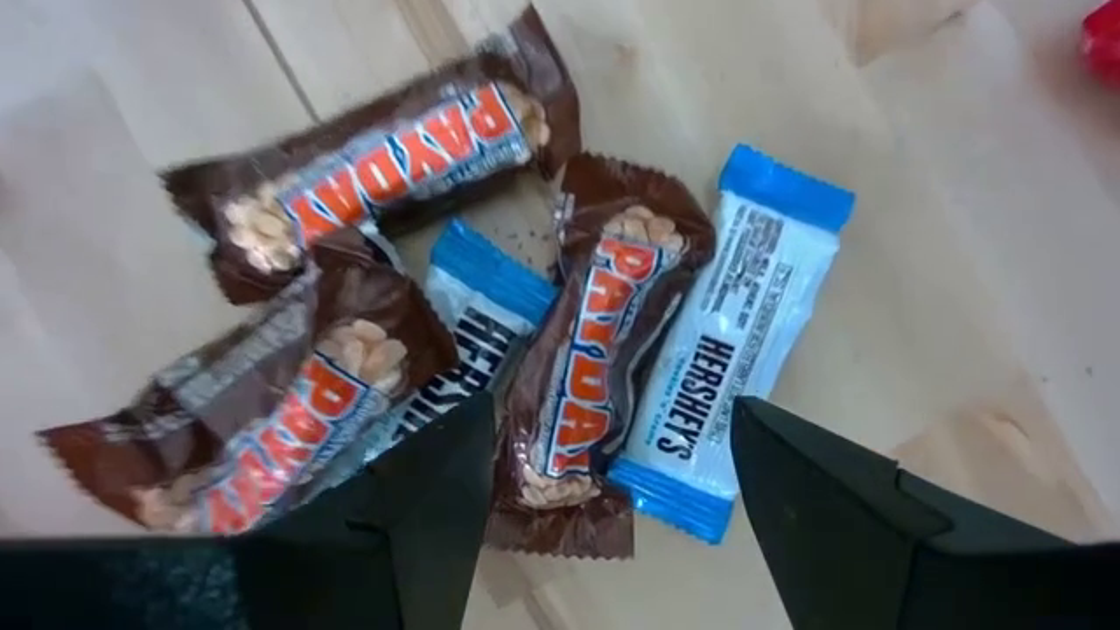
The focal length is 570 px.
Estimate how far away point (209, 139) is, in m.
0.147
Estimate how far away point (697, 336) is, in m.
0.138
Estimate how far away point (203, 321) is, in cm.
14.6
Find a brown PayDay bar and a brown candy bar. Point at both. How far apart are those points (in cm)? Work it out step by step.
Brown PayDay bar: pixel (636, 226), depth ≈ 13.0 cm
Brown candy bar: pixel (200, 461), depth ≈ 12.8 cm
Offset in the image plane ≈ 11.3 cm
Depth offset = 13.0 - 12.8 = 0.2 cm
Distance = √(offset in the image plane² + depth offset²) = √(11.3² + 0.2²) = 11.3 cm
